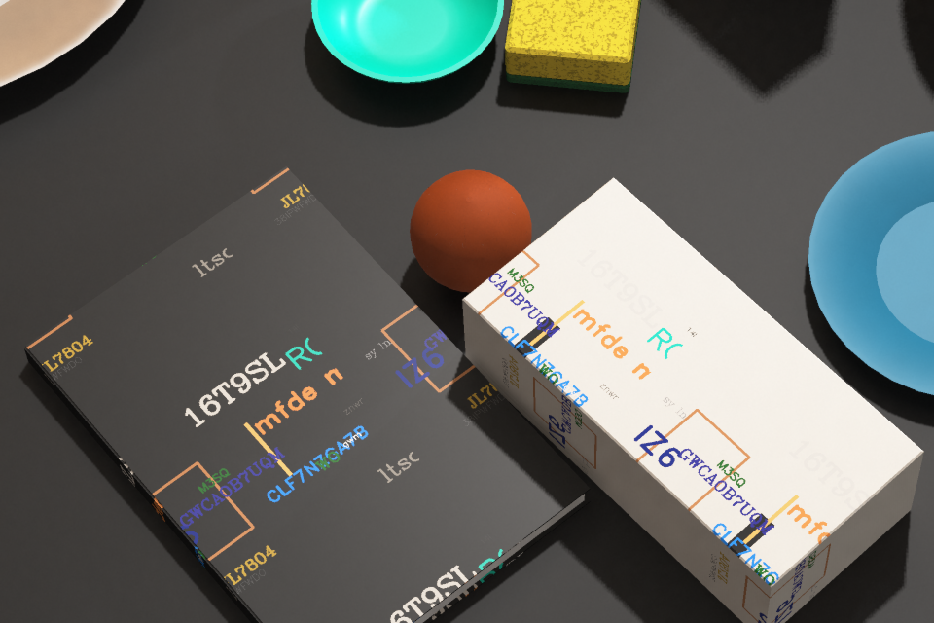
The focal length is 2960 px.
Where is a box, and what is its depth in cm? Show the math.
Pixel: (690, 406)
Endpoints: (526, 247), (855, 558)
Size in the image = sqrt((855 - 526)**2 + (558 - 247)**2) = 453 px
Physical size ~ 20.1 cm
Depth = focal length * physical size / size in the image = 2960 * 20.1 / 453 = 131.3 cm
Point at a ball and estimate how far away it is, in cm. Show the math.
Pixel: (468, 228)
Endpoints: (419, 264), (514, 187)
Size in the image = sqrt((514 - 419)**2 + (264 - 187)**2) = 122 px
Physical size ~ 5.6 cm
Depth = focal length * physical size / size in the image = 2960 * 5.6 / 122 = 135.9 cm
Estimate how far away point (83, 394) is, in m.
1.354
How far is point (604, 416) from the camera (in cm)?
129.1
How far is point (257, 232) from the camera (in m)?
1.395
